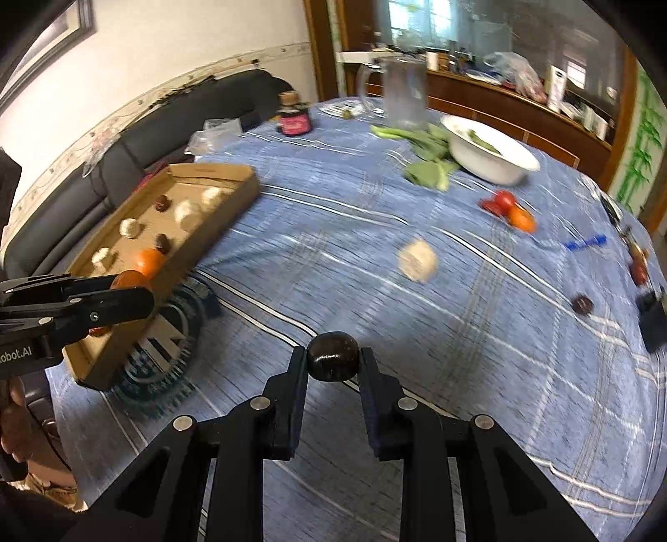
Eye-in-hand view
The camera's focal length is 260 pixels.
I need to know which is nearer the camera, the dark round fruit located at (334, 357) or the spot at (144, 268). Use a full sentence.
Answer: Between the dark round fruit located at (334, 357) and the spot at (144, 268), the one more in the foreground is the dark round fruit located at (334, 357).
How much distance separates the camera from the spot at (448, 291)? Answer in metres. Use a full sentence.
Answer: Looking through the camera, the spot at (448, 291) is about 0.192m away.
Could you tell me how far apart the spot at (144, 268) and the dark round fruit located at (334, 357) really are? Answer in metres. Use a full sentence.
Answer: The real-world distance between the spot at (144, 268) and the dark round fruit located at (334, 357) is approximately 0.223m.
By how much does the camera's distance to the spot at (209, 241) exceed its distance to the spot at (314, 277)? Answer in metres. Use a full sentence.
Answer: With the spot at (314, 277) set to zero depth, the spot at (209, 241) sits at 0.035m.
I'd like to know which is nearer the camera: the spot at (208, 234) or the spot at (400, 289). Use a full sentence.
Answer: Out of the spot at (208, 234) and the spot at (400, 289), closest to the camera is the spot at (400, 289).
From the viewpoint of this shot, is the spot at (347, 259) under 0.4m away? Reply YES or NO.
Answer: YES
